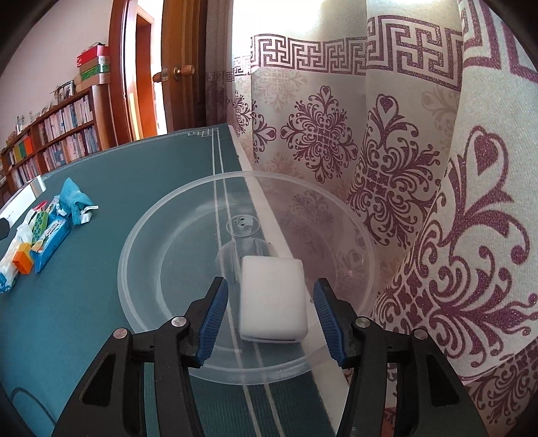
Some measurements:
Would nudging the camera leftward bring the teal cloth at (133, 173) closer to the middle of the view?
Yes.
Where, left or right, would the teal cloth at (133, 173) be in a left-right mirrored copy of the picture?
Right.
